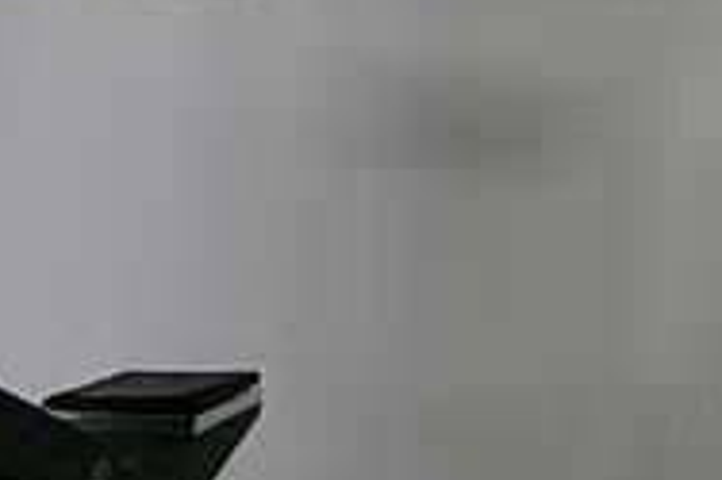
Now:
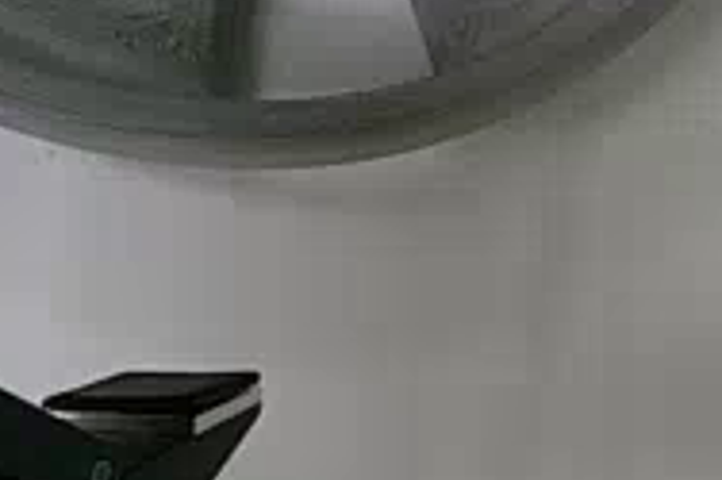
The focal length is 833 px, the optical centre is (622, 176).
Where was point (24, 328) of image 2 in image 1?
[270, 89]
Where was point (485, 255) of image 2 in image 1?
[688, 19]
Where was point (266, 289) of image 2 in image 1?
[488, 52]
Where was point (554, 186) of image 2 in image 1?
out of view
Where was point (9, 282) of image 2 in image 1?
[255, 46]
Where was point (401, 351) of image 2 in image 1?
[614, 110]
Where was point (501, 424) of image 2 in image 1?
[711, 182]
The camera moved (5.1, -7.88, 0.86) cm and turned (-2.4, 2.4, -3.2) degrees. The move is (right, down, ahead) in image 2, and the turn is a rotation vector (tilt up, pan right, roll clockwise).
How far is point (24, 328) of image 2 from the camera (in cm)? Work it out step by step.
Same point in image 1: (270, 89)
Lens distortion: too large to triangulate
Depth ≈ 21.4 cm
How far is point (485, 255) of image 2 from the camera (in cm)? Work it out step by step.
Same point in image 1: (688, 19)
Lens distortion: small
Without the rotation = (688, 19) rotated by (2.4, -2.4, 3.2) degrees = (663, -14)
Parallax in y = -14 − 255 = -269 px
Pixels from centre = -14 − 176 = -190 px
Depth = (focal length × move down − pixels from centre × move ahead) ÷ parallax = (833 × (-7.88) − (-190) × 0.86) ÷ (-269) = (-6564.04 − (-163.4)) ÷ (-269) = -6400.64 ÷ (-269) = 23.8 cm
